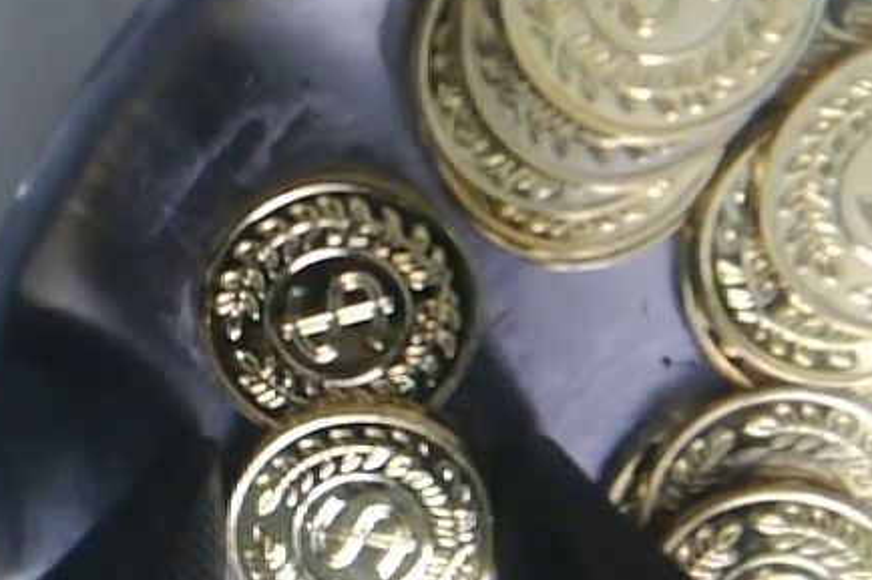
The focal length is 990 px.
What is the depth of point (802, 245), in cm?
10.7
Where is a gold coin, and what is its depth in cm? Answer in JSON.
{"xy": [360, 514], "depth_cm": 11.3}
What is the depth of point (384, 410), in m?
0.110
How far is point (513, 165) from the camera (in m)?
0.105
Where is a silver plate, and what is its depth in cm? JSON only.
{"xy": [258, 75], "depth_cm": 10.6}
